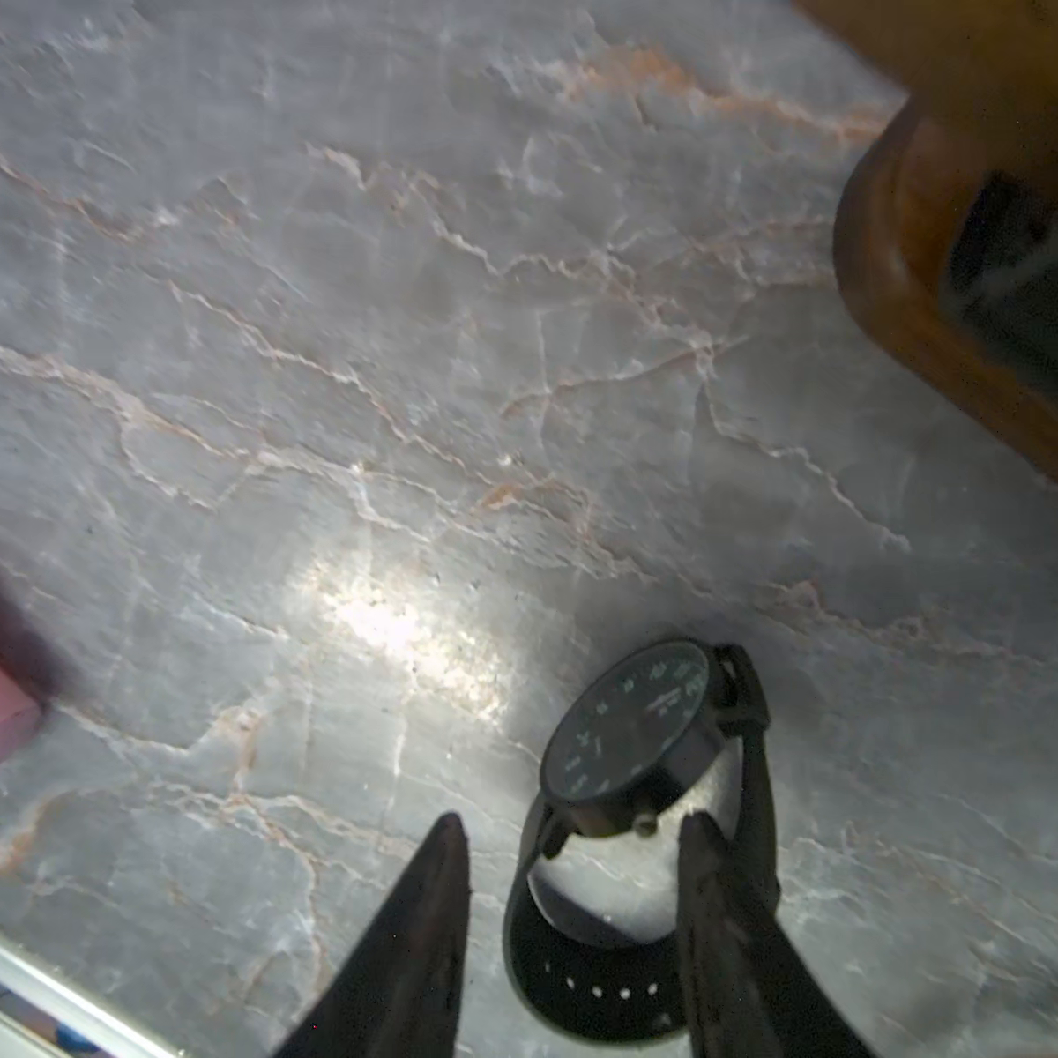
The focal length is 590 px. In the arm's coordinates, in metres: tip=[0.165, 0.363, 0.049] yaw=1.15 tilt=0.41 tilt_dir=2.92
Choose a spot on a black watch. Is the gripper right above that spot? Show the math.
Black watch: pixel (591, 982)
Going straight down, the gripper lands at: (587, 742)
Gap right in the picture ≈ 0.002 m
Gap up in the picture ≈ -0.046 m
Picture right, in the arm's axes = (cos(yaw), sin(yaw)) = (cos(1.15), sin(1.15)) = (0.408, 0.913)
Picture up, in the arm's axes = (-sin(yaw), cos(yaw)) = (-0.913, 0.408)
Move = gap right * picture right + gap up * picture up = 0.002 * (0.408, 0.913) + (-0.046) * (-0.913, 0.408) = (0.043, -0.017) m
Target = tip + move = (0.165, 0.363) + (0.043, -0.017) = (0.208, 0.346) m
Length of the move = sqrt(0.043^2 + (-0.017)^2) = 0.046 m
Lined up (within 0.02 m)? 0.046 >= 0.02, so no
